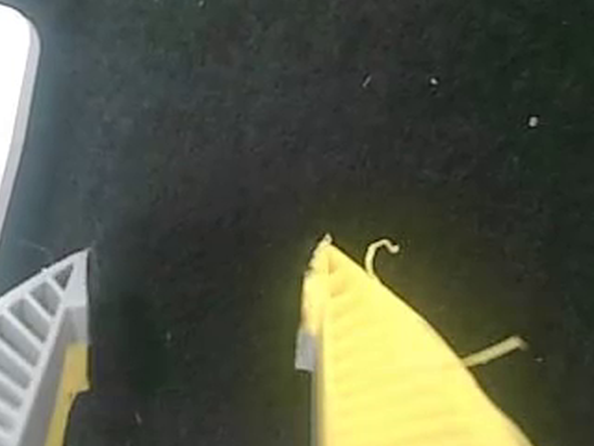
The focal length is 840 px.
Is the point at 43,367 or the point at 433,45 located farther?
the point at 433,45

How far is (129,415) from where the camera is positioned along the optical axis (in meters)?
0.14

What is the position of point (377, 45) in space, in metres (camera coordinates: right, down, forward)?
(0.013, -0.028, 0.136)

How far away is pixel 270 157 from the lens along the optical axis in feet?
0.44

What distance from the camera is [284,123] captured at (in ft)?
0.44

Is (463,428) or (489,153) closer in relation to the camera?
(463,428)

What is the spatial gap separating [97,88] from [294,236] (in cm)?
3.9

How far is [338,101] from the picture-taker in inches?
5.36

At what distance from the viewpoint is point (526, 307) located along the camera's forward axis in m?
0.15

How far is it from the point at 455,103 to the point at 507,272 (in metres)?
0.03

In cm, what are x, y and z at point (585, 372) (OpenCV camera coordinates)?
(4.7, 2.4, 15.0)

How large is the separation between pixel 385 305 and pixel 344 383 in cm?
1.7

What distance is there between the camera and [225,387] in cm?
13.9

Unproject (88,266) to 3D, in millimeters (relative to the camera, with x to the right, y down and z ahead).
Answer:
(-33, 7, 132)

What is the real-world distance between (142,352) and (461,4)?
0.248 feet

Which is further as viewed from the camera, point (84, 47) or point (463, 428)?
point (84, 47)

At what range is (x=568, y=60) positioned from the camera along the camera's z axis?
142 mm

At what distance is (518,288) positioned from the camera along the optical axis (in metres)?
0.15

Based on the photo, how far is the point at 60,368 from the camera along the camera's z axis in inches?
4.14

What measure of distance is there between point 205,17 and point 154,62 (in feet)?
0.04
